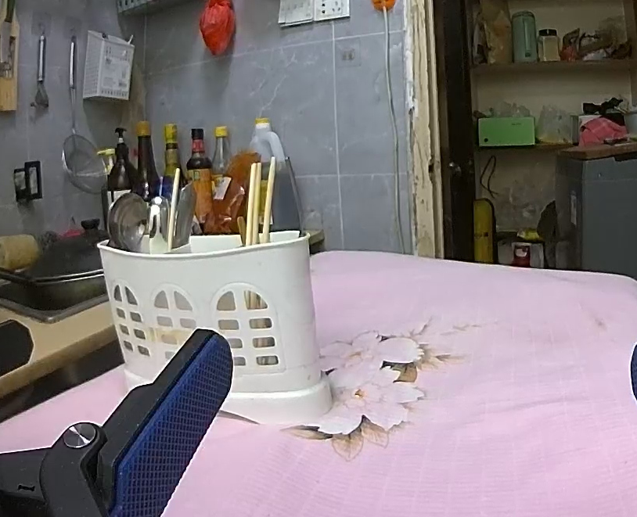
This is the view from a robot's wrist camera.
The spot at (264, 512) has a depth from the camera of 9 inches.
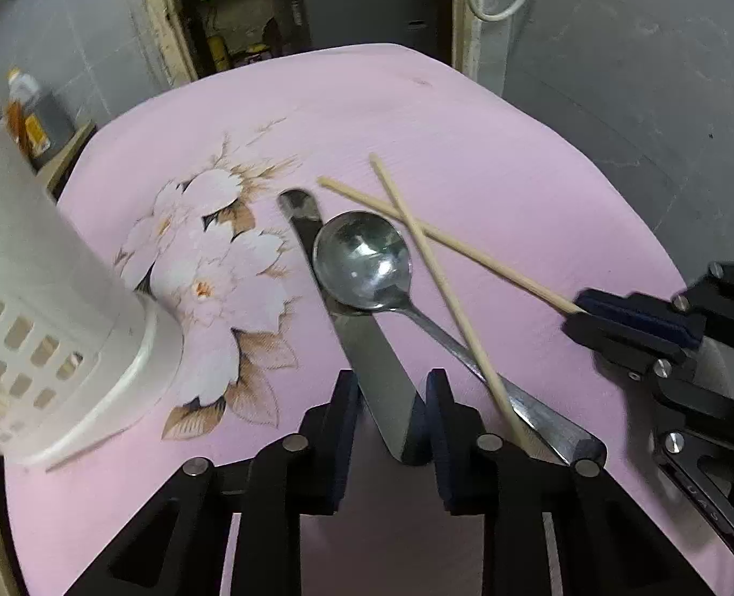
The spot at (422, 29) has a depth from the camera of 35 inches.
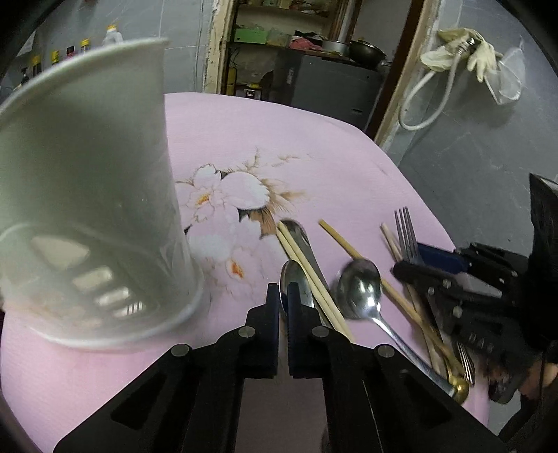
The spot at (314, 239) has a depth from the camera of 7 inches.
